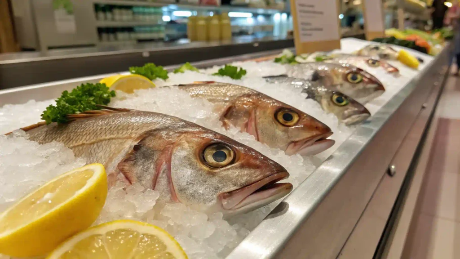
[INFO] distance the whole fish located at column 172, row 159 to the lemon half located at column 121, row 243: 5.6 cm
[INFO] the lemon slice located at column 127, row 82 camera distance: 41.6 cm
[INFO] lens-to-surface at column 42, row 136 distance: 29.0 cm
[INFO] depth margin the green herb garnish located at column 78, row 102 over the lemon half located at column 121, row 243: 12.9 cm
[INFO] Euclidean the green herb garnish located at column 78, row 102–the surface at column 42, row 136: 5.0 cm
